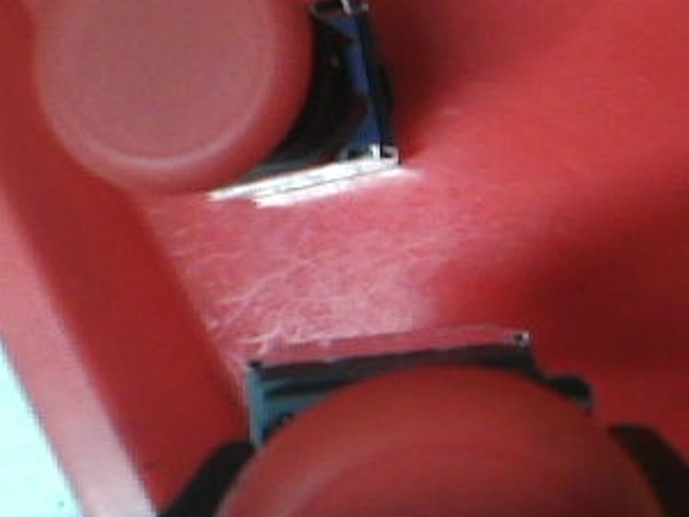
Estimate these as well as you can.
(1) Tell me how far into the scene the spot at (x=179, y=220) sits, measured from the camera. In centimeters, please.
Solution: 23.5 centimeters
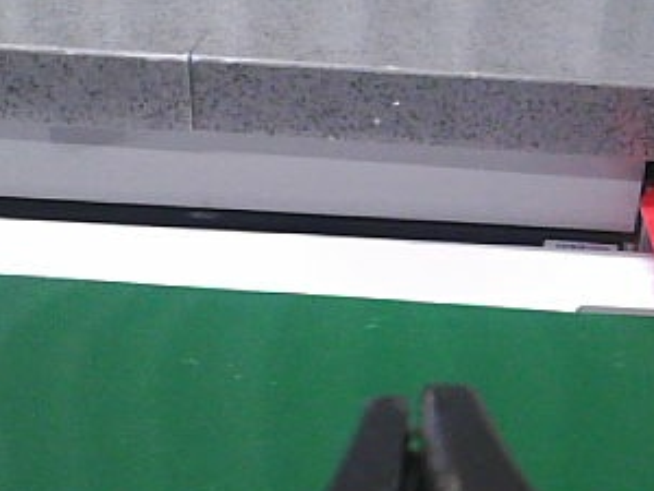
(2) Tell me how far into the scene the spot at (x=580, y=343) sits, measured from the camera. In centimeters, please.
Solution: 34.3 centimeters
